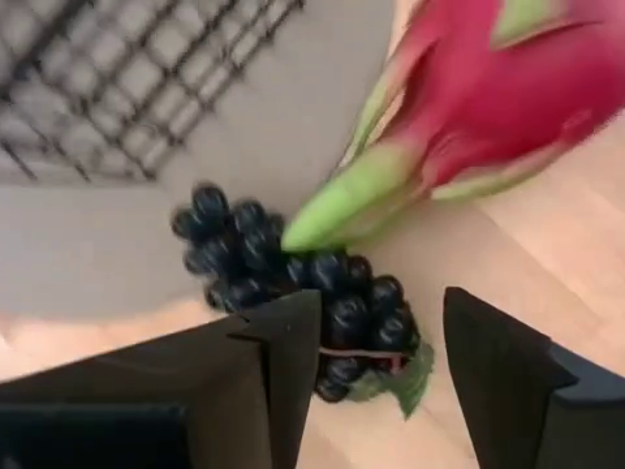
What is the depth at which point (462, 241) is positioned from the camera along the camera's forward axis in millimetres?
214

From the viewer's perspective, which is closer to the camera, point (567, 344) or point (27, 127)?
point (567, 344)

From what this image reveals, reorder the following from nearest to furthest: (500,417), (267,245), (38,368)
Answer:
(500,417), (267,245), (38,368)

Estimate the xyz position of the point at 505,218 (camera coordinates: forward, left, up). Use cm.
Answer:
(21.1, -10.1, 0.9)

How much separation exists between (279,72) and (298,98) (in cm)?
2.0

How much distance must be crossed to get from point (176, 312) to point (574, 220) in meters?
0.219

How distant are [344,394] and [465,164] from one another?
11.5 cm

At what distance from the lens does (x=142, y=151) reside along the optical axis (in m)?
0.248

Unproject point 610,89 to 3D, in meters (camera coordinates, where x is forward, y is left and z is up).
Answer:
(0.143, -0.109, 0.053)

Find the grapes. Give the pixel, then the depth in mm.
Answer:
(347, 315), 171 mm

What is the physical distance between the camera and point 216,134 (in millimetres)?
242

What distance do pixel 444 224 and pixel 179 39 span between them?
18.7cm

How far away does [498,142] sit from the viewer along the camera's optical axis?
0.160 meters

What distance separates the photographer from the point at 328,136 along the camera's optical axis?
0.230m

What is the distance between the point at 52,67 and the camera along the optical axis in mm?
263

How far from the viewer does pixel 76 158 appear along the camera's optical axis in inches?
10.06

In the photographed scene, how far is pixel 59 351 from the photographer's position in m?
0.249

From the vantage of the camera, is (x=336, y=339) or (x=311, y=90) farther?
(x=311, y=90)
